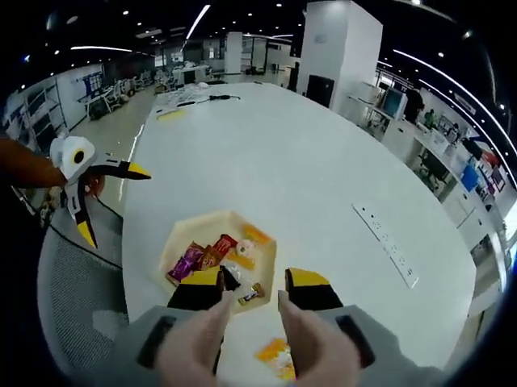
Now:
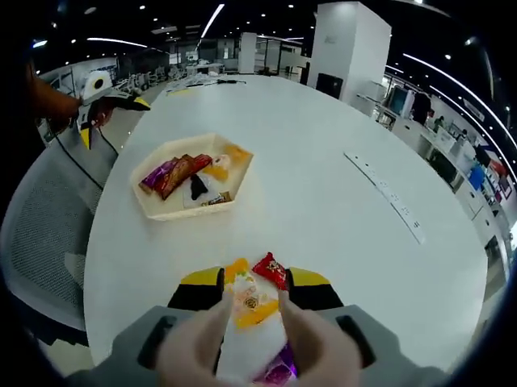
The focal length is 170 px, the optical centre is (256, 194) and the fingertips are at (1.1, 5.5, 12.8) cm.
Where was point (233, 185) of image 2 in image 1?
[263, 276]
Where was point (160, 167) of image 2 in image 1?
[183, 258]
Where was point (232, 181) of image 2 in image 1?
[260, 270]
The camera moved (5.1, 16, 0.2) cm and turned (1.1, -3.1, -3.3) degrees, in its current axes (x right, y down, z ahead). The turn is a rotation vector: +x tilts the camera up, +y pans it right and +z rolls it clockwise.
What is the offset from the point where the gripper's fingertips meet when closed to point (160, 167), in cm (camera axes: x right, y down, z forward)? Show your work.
Same point in image 1: (183, 258)
Lens distortion: too large to triangulate
Depth ~ 26.5 cm
Right of the camera ~ -17.0 cm
Down from the camera ~ -4.9 cm
Offset = (right, down, depth) - fingertips = (-17.0, -4.9, 26.5) - (1.1, 5.5, 12.8) = (-18.1, -10.4, 13.7) cm
Between the fingers? no
